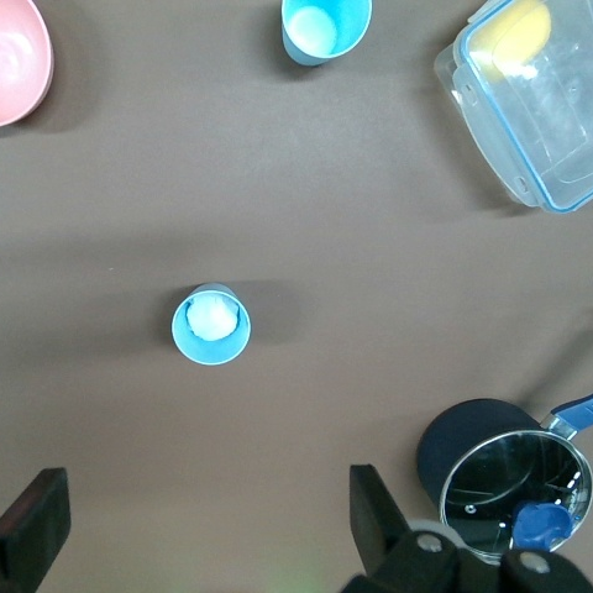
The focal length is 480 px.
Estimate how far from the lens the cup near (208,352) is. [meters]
0.500 m.

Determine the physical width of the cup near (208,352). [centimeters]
Looks like 8.1 cm.

